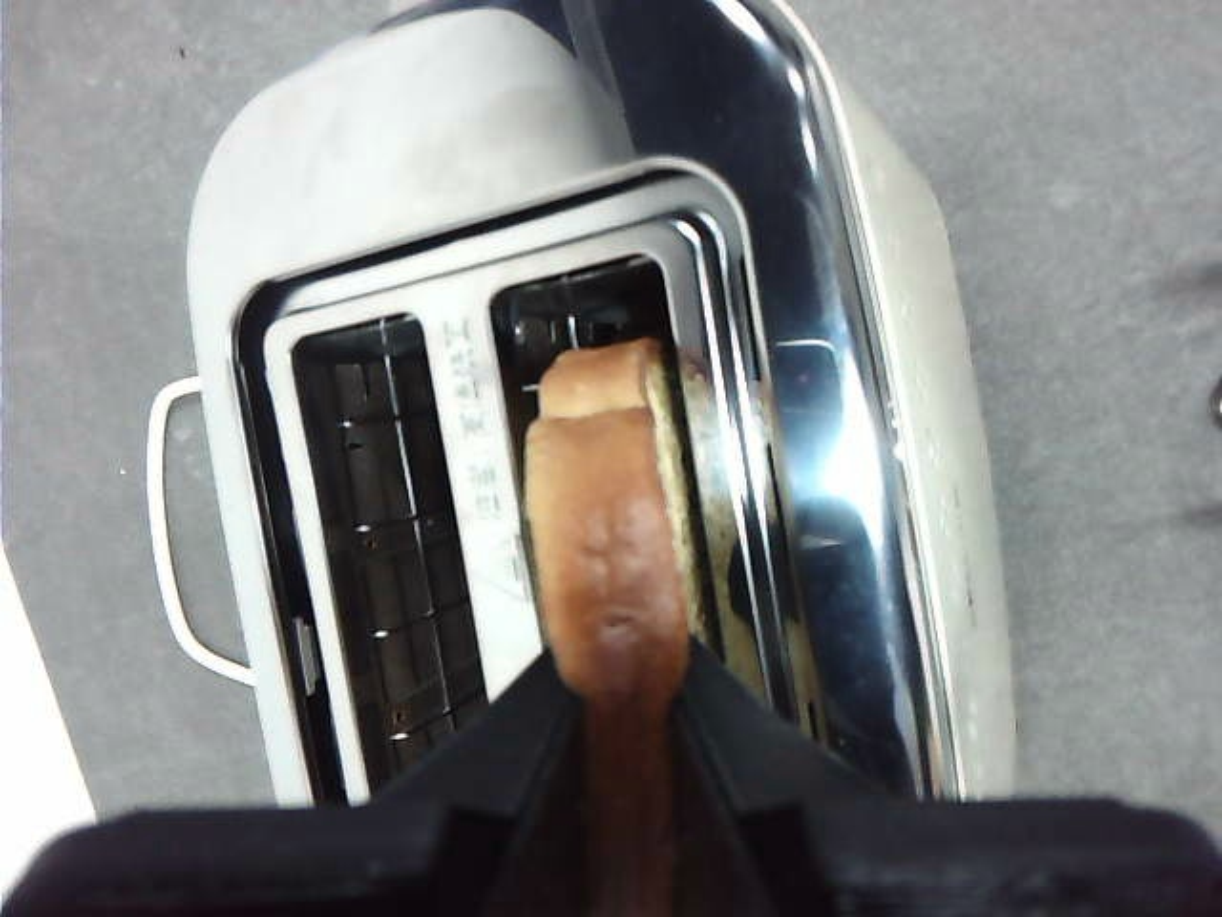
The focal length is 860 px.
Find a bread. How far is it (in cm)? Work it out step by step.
Location: (617, 583)
Edge pixels: (551, 640), (685, 622)
Apparent span = √((685 − 551)² + (640 − 622)²) = 135 px
True span ≈ 1.6 cm
Depth = focal length × true span ÷ apparent span = 860 × 1.6 ÷ 135 = 10.2 cm
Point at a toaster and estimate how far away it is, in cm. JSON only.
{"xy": [493, 186], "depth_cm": 16.0}
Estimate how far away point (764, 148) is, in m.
0.140
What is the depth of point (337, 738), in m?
0.202
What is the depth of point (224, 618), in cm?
48.5
